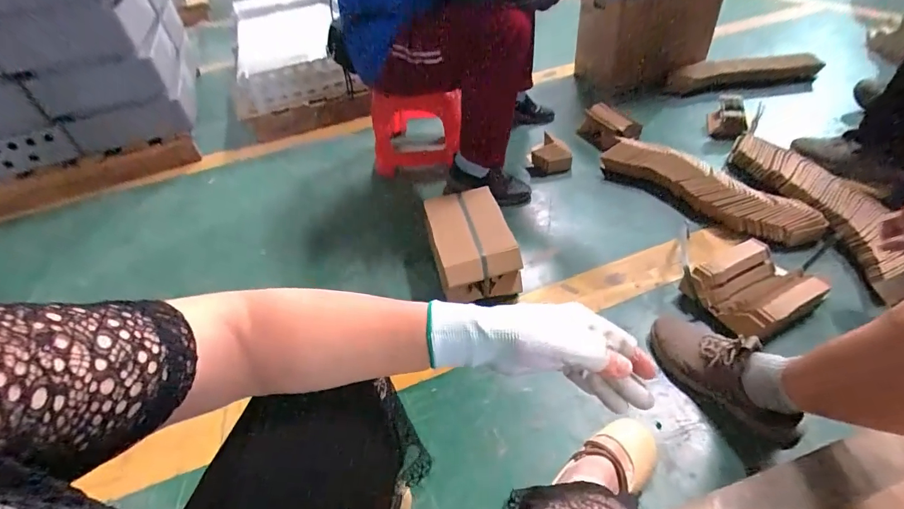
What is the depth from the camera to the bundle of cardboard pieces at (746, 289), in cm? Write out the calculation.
Edge pixels: (708, 258), (799, 320)
Real size across the view ≈ 21.8 cm
Size in the image = √((799 − 708)² + (320 − 258)²) = 110 px
Focal length ≈ 420 px
Distance from the camera = focal length × real size ÷ size in the image = 420 × 21.8 ÷ 110 = 83.2 cm
